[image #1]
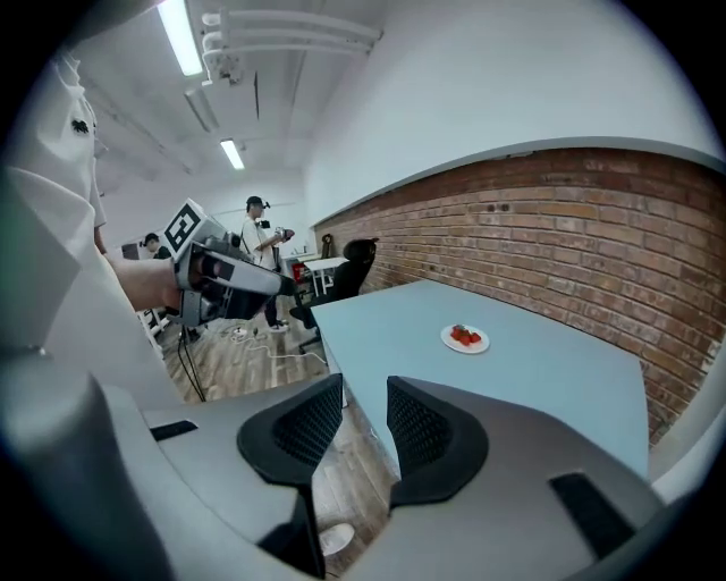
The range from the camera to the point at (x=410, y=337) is 53.0 centimetres.
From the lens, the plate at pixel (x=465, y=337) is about 45.9 centimetres away.
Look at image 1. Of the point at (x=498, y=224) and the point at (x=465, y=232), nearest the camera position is the point at (x=498, y=224).
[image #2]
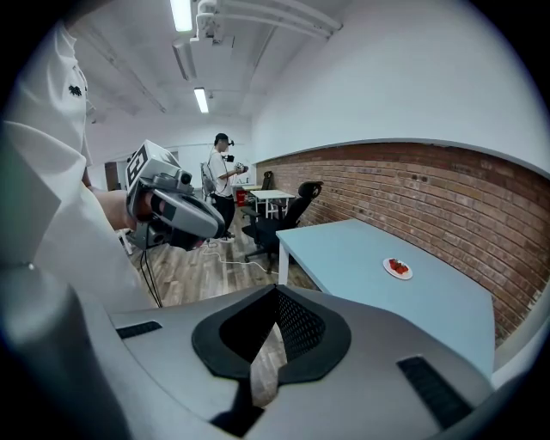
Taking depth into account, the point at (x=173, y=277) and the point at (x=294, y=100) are 278.1 centimetres apart.
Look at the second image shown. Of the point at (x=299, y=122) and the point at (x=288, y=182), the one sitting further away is the point at (x=288, y=182).
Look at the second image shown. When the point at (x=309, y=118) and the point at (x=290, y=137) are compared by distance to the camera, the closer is the point at (x=309, y=118).
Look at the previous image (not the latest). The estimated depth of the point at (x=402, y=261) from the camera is 132.9 centimetres.
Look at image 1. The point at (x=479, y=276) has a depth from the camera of 77.7 centimetres.
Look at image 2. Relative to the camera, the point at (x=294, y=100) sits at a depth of 141.3 centimetres.
